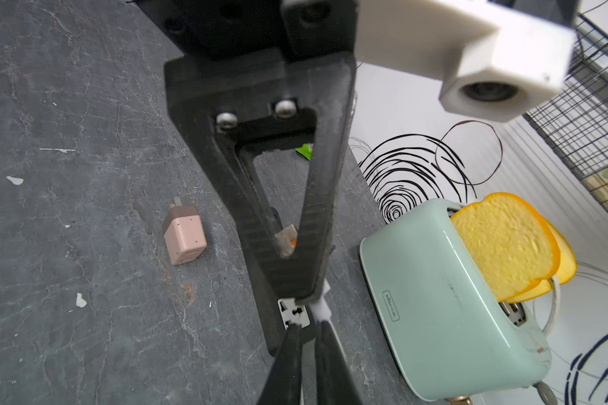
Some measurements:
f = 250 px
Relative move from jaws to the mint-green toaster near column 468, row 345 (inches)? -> 7.2in to the right, then 7.6in down, then 4.9in forward
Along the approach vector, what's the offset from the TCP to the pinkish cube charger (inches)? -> about 5.2in
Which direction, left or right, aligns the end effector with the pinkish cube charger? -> left
